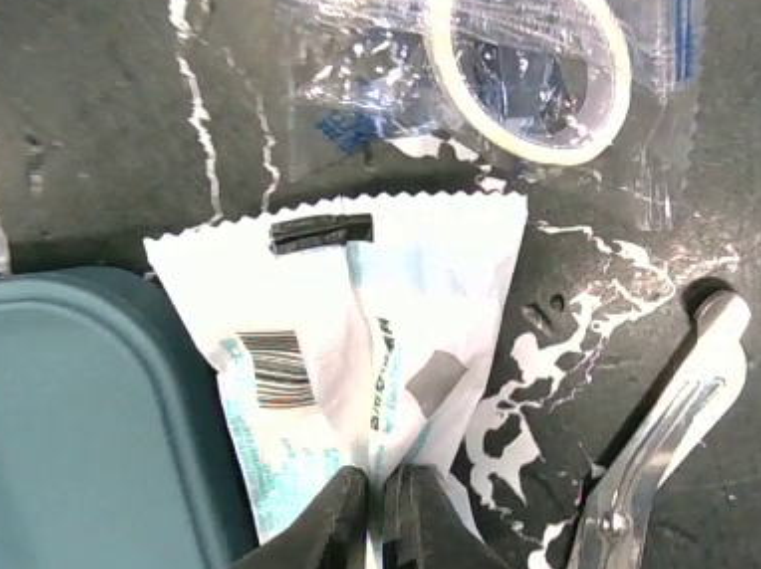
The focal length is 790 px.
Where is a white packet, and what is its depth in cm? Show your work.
Location: (349, 353)
Edges: (220, 385), (513, 271)
Size in the image = √((513 - 220)² + (385 - 271)²) = 314 px
True size ≈ 5.7 cm
Distance from the camera = focal length · true size / size in the image = 790 · 5.7 / 314 = 14.3 cm
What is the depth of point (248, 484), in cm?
15.5
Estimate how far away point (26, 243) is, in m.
0.160
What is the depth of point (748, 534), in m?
0.177
